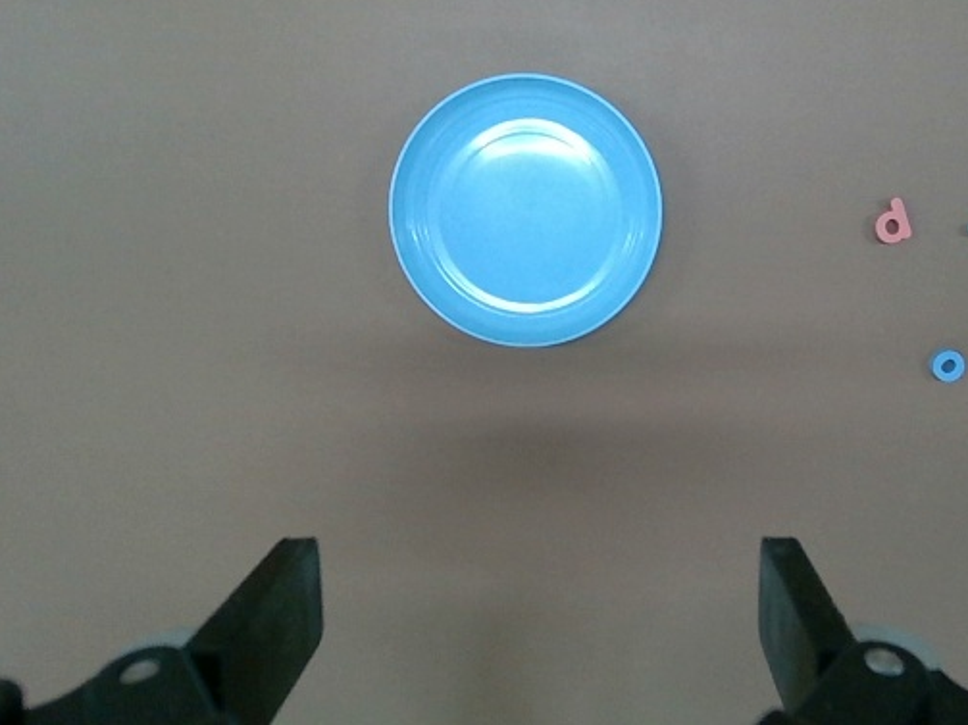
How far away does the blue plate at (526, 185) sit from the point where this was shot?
Somewhere near 55.3 centimetres.
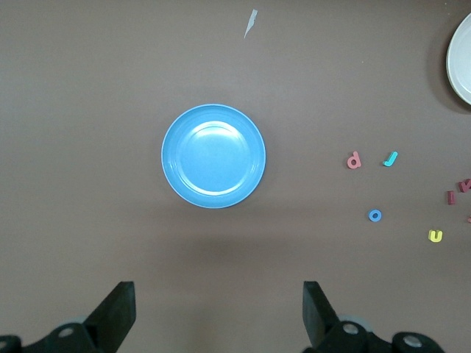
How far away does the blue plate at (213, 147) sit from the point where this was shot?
Somewhere near 55.3 centimetres.
